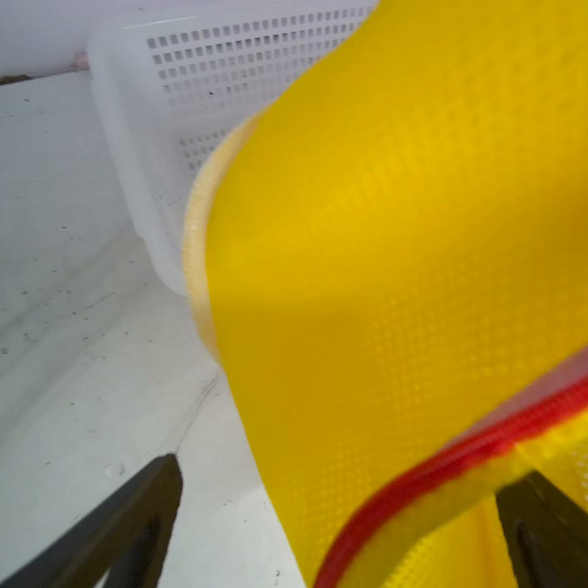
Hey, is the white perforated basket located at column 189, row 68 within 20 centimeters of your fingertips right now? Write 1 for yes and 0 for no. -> 0
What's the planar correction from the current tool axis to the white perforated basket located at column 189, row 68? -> left by 16.7 centimeters and up by 12.7 centimeters
